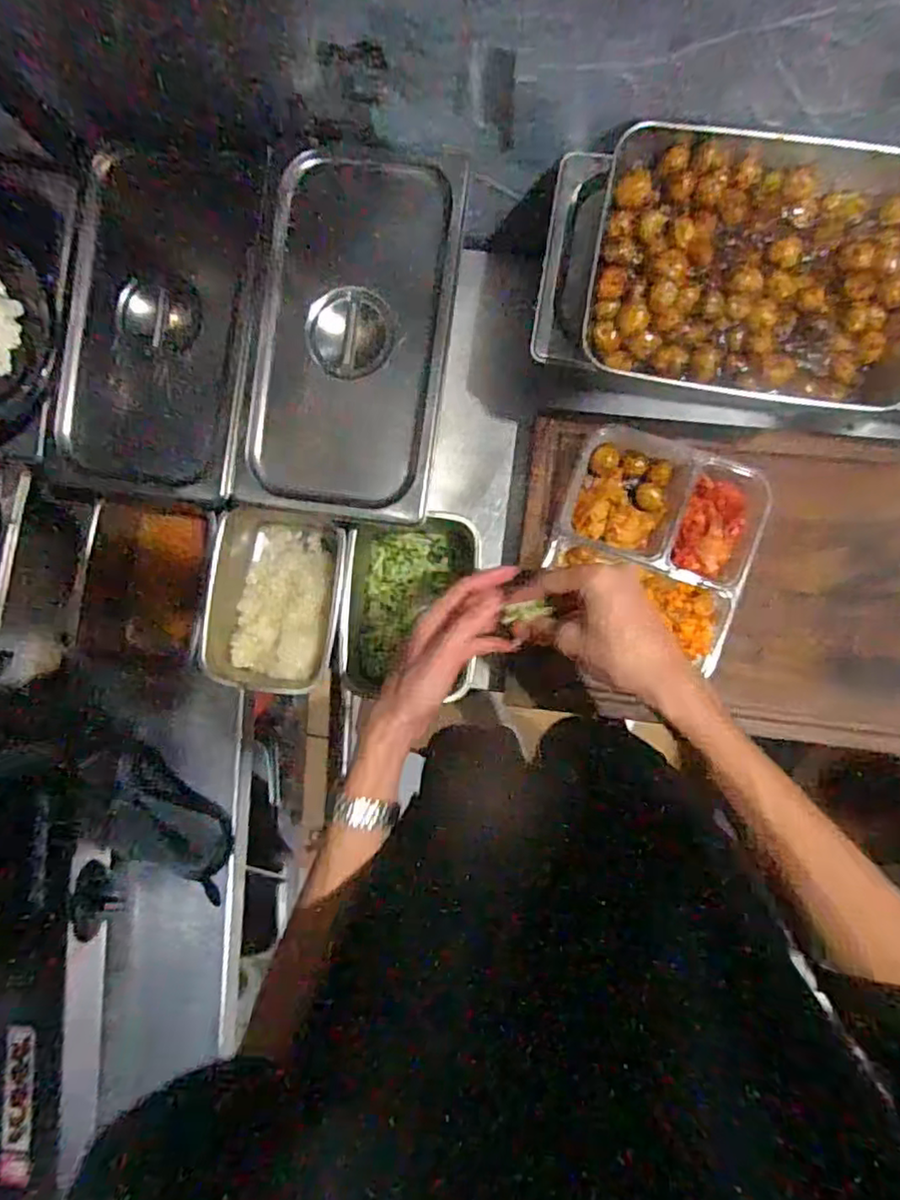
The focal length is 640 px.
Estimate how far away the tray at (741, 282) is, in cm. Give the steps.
Opposite edges: (592, 267), (899, 265)
Actual size ~ 24.1 cm
Size in pixels = sqrt((899 - 592)**2 + (267 - 265)**2) = 307 px
Depth = focal length * actual size / size in pixels = 640 * 24.1 / 307 = 50.2 cm
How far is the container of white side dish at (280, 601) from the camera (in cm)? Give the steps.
Opposite edges: (286, 512), (261, 693)
Actual size ~ 19.1 cm
Size in pixels = sqrt((286 - 261)**2 + (693 - 512)**2) = 183 px
Depth = focal length * actual size / size in pixels = 640 * 19.1 / 183 = 66.8 cm
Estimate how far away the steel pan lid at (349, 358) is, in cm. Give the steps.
Opposite edges: (379, 150), (327, 515)
Actual size ~ 31.8 cm
Size in pixels = sqrt((379 - 327)**2 + (515 - 150)**2) = 369 px
Depth = focal length * actual size / size in pixels = 640 * 31.8 / 369 = 55.2 cm
